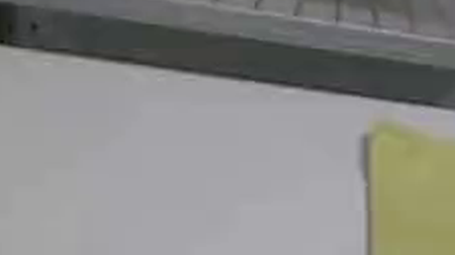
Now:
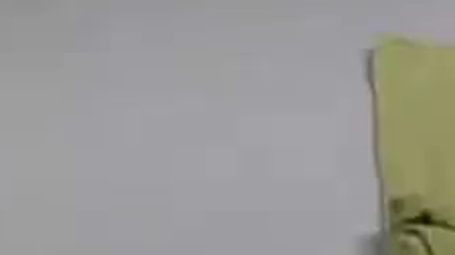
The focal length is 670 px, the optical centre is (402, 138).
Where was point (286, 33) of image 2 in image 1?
[205, 208]
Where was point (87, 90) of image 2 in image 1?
out of view
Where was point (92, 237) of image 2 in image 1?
out of view
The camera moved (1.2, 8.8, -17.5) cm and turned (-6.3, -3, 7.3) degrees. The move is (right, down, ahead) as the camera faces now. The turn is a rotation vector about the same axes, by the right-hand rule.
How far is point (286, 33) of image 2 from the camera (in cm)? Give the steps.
In image 1: (205, 208)
Lens distortion: small
Corrected for the turn = (205, 208) rotated by (6.3, 3, -7.3) degrees = (249, 156)
Shift in y = 156 − 33 = 123 px
Pixels from centre = 156 − 138 = 18 px
Depth = (focal length × move down − pixels from centre × move ahead) / shift = (670 × 8.8 − 18 × (-17.5)) / 123 = (5896 − (-315)) / 123 = 6211 / 123 = 50.5 cm
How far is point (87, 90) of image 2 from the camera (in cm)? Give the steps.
In image 1: out of view, so can't triangulate
Estimated depth ≈ 40.9 cm
